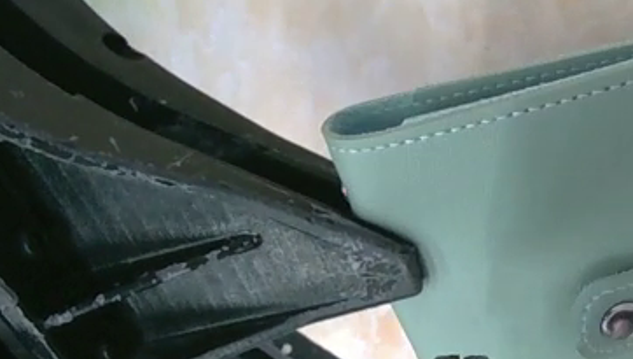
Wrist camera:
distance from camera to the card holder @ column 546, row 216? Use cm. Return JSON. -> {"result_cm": 14.5}
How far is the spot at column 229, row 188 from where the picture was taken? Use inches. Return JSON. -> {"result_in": 6.2}
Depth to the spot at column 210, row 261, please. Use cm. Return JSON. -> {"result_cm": 16.7}
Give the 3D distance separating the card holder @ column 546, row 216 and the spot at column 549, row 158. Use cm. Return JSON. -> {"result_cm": 1.2}
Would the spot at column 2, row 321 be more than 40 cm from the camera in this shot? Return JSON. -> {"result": false}
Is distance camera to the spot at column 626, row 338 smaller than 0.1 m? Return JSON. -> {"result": false}
